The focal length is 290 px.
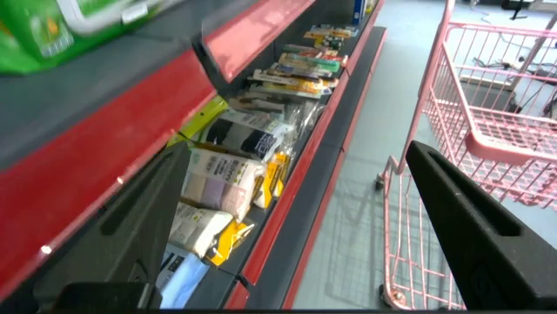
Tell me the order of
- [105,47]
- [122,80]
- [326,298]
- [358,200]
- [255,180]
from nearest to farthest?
[122,80] → [105,47] → [255,180] → [326,298] → [358,200]

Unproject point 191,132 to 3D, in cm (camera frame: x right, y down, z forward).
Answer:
(-20.6, -7.2, 66.0)

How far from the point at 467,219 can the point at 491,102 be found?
2.19 m

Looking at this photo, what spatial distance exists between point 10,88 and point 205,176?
0.43 meters

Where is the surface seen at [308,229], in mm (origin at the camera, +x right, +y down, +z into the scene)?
(97, 231, 1001)

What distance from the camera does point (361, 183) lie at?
132.7 centimetres

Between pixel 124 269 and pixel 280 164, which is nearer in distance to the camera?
pixel 124 269

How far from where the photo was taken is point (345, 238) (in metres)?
1.13

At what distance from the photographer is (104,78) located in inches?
7.03

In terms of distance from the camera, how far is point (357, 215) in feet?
3.94

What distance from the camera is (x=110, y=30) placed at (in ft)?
0.73

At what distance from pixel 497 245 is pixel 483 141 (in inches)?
17.71

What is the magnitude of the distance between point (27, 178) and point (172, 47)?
12.4cm

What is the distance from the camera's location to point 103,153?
0.527ft

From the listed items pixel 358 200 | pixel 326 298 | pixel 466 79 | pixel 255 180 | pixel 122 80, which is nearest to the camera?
pixel 122 80

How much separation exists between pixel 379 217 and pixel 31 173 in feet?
3.98

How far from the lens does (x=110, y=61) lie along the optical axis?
0.20 metres

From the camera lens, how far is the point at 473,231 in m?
0.09

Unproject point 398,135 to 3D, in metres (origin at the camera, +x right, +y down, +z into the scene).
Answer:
(0.652, -0.154, 1.590)

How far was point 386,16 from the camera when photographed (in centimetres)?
293.9

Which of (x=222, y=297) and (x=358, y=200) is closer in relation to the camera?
(x=222, y=297)

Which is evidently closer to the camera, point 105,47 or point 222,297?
point 105,47

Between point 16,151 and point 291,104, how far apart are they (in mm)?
704
